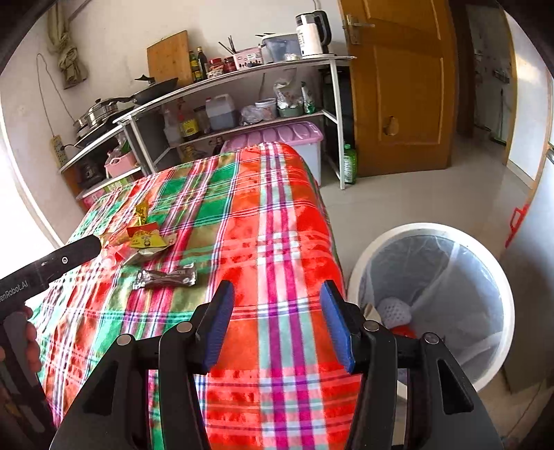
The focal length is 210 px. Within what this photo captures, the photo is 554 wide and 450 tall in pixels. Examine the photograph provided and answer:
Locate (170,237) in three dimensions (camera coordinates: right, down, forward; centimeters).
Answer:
(-14.5, 0.6, 27.2)

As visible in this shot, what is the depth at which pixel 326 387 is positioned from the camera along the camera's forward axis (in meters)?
0.116

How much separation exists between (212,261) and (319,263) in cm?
11.1

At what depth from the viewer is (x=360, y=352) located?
6.4 cm

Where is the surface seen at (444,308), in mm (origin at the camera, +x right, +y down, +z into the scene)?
(287, 129, 262)

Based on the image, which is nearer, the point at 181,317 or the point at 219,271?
the point at 181,317

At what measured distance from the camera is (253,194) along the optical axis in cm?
30.5

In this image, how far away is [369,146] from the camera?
1.074 metres

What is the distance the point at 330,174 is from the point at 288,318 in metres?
1.254

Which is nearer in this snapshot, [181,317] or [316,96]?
[181,317]

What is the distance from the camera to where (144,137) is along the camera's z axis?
0.906 metres

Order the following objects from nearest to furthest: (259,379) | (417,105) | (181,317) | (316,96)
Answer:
1. (259,379)
2. (181,317)
3. (417,105)
4. (316,96)

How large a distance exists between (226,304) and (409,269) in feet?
1.027

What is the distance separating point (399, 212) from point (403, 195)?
16.9 centimetres

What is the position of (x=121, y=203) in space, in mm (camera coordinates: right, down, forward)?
(-367, -71, 409)

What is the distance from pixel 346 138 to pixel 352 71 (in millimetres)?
411

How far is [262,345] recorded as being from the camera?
0.489 ft

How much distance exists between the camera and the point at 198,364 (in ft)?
0.197

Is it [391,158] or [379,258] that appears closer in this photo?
[379,258]

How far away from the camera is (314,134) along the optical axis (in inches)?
39.56

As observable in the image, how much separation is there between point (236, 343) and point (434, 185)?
1.422m

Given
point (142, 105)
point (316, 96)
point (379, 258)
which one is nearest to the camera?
point (379, 258)

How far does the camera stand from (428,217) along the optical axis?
88.2 centimetres
